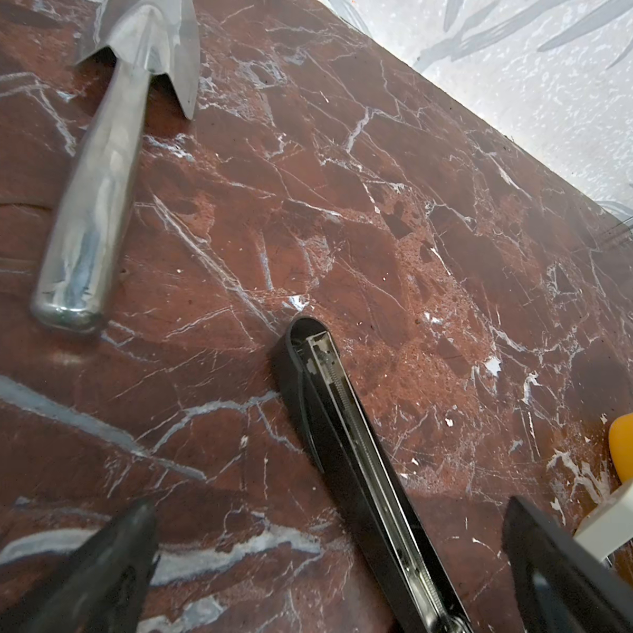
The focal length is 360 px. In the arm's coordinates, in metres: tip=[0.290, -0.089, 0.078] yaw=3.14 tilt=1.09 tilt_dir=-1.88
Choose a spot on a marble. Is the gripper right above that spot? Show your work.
Marble: pixel (336, 199)
Going straight down, the gripper lands at: (240, 530)
Gap right in the picture ≈ 0.047 m
Gap up in the picture ≈ 0.202 m
Picture right, in the arm's axes = (cos(yaw), sin(yaw)) = (cos(3.14), sin(3.14)) = (-1.000, 0.002)
Picture up, in the arm's axes = (-sin(yaw), cos(yaw)) = (-0.002, -1.000)
Move = gap right · picture right + gap up · picture up = 0.047 · (-1.000, 0.002) + 0.202 · (-0.002, -1.000) = (-0.047, -0.202) m
New position = tip + move = (0.290, -0.089) + (-0.047, -0.202) = (0.243, -0.291) m
Length of the move = √((-0.047)² + (-0.202)²) = 0.207 m
Lined up (within 0.02 m)? 0.207 ≥ 0.02, so no
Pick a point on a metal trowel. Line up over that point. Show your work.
Metal trowel: pixel (146, 29)
Going straight down, the gripper lands at: (240, 530)
Gap right in the picture ≈ -0.093 m
Gap up in the picture ≈ 0.225 m
Picture right, in the arm's axes = (cos(yaw), sin(yaw)) = (cos(3.14), sin(3.14)) = (-1.000, 0.002)
Picture up, in the arm's axes = (-sin(yaw), cos(yaw)) = (-0.002, -1.000)
Move = gap right · picture right + gap up · picture up = -0.093 · (-1.000, 0.002) + 0.225 · (-0.002, -1.000) = (0.093, -0.225) m
New position = tip + move = (0.290, -0.089) + (0.093, -0.225) = (0.383, -0.314) m
Length of the move = √(0.093² + (-0.225)²) = 0.243 m
Lined up before moving (within 0.02 m)? 0.243 ≥ 0.02, so no
